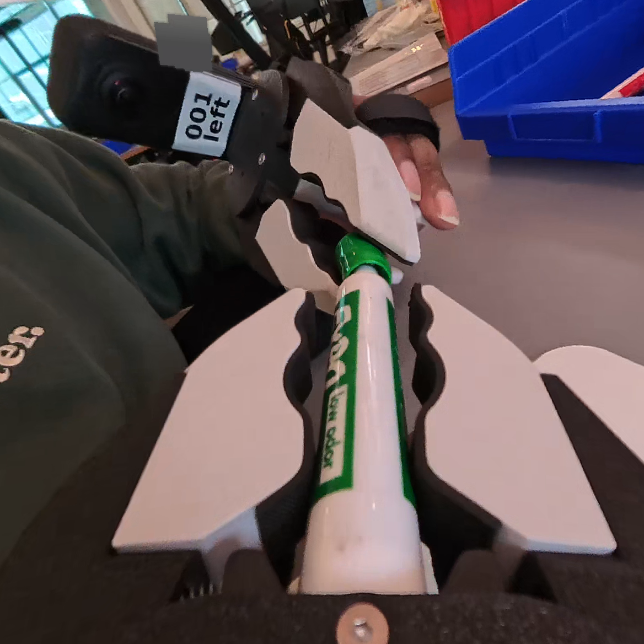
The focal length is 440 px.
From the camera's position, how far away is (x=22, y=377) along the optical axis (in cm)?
22.5

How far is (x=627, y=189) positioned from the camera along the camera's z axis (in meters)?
0.28

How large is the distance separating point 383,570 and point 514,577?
0.02 metres

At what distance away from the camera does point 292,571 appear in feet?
0.61

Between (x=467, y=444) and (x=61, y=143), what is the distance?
39.7 cm

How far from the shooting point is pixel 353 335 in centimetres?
10.2

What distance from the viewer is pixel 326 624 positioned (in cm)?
5.1

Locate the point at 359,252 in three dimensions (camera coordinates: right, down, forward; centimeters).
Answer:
(1.4, -2.3, 14.4)

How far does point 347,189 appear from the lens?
155 mm

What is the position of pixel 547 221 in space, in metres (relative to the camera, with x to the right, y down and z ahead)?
(0.160, -0.071, 0.298)

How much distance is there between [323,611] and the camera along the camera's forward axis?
2.02 inches

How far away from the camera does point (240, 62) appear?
119.3 centimetres

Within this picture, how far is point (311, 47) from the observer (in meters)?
3.82

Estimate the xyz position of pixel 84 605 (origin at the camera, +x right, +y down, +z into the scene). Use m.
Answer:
(-0.029, 0.035, 0.059)
